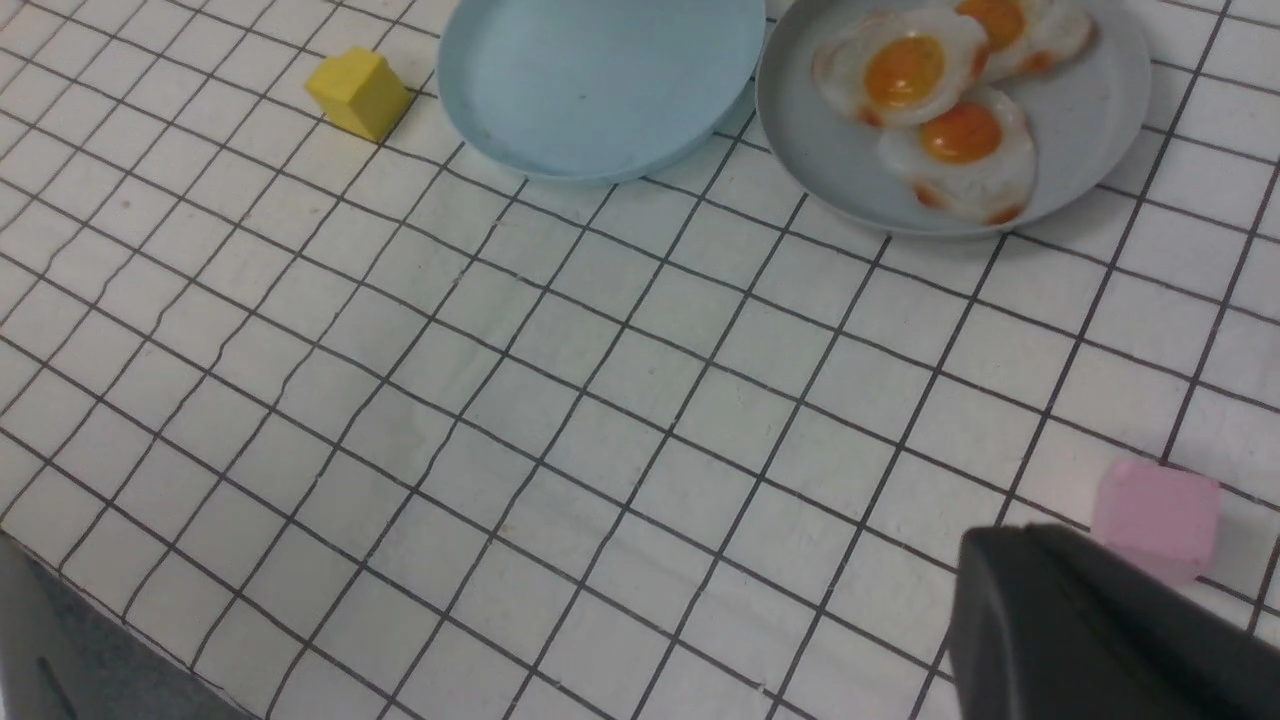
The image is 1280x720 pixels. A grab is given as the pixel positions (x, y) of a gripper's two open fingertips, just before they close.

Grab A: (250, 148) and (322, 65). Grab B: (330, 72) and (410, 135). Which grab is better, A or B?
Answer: B

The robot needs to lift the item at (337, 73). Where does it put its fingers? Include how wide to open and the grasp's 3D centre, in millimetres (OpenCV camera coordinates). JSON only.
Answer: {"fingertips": [[326, 143], [413, 69]], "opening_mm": 67, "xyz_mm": [-168, -158, 531]}

